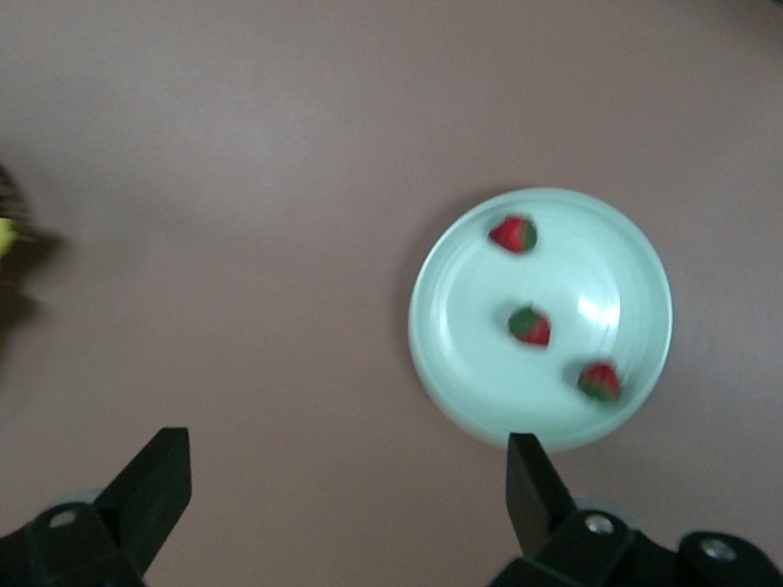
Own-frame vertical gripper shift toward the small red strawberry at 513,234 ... Up
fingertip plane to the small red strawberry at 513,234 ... 0.250 m
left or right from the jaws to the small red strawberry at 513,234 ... Right
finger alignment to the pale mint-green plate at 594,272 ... Right: 0.178 m and up: 0.027 m
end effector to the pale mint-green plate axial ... 0.270 m
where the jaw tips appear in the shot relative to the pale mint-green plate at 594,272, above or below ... Below
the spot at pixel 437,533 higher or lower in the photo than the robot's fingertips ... Lower
